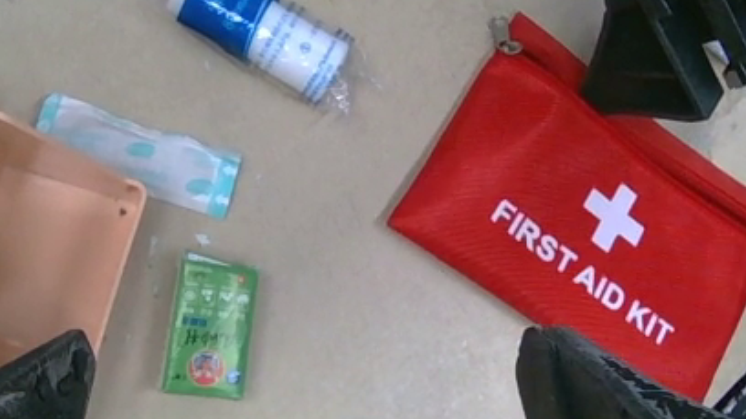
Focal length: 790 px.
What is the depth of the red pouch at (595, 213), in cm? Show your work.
Real size ≈ 18.6 cm
Edges: (452, 118), (741, 310)
Apparent size = √((741 - 452)² + (310 - 118)²) = 347 px
Depth = focal length × real size / apparent size = 790 × 18.6 / 347 = 42.3 cm
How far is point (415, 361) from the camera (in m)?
0.375
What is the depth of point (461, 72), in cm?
40.4
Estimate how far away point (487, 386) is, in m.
0.383
